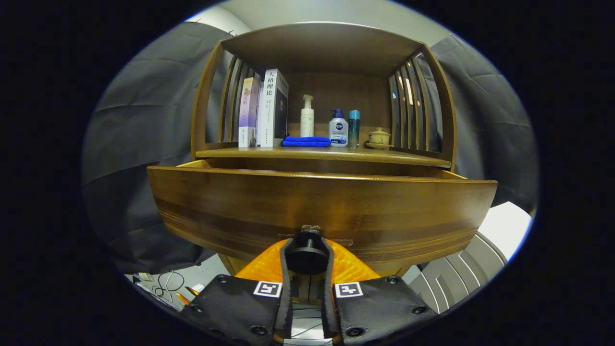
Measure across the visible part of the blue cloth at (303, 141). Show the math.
Real size ≈ 13.7 cm
Opposite edges: (282, 141), (330, 142)
Size in pixels = √((330 - 282)² + (142 - 141)²) = 48 px
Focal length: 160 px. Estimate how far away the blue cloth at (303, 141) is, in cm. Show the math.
Depth = focal length × real size / size in pixels = 160 × 13.7 / 48 = 45.7 cm
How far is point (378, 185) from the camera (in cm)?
13.3
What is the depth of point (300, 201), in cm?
14.5
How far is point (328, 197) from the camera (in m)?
0.141
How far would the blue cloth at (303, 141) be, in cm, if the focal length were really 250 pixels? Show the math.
Depth = focal length × real size / size in pixels = 250 × 13.7 / 48 = 71.4 cm
